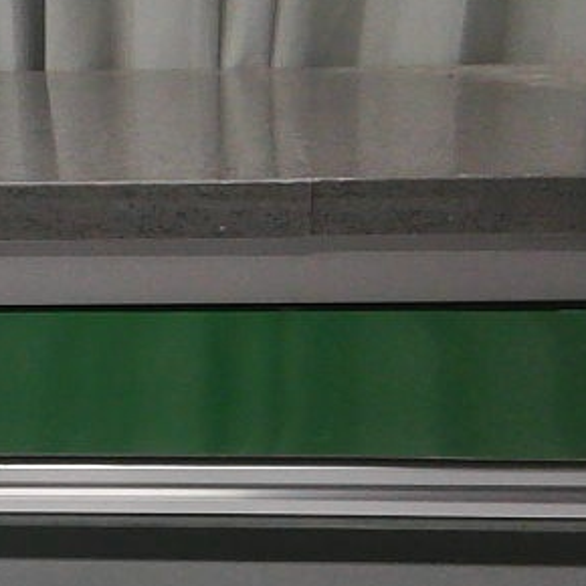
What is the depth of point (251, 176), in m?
0.64
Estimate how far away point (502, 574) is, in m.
0.40
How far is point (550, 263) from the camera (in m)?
0.68
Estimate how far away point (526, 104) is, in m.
1.26
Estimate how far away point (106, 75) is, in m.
1.27
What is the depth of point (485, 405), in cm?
38.9
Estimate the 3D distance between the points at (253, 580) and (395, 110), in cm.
99.7
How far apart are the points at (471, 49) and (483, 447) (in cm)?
103.0
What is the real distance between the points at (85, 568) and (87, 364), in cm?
8.8
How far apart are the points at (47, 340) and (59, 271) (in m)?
0.24
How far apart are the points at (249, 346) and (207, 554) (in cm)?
9.7
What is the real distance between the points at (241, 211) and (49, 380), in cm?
27.6
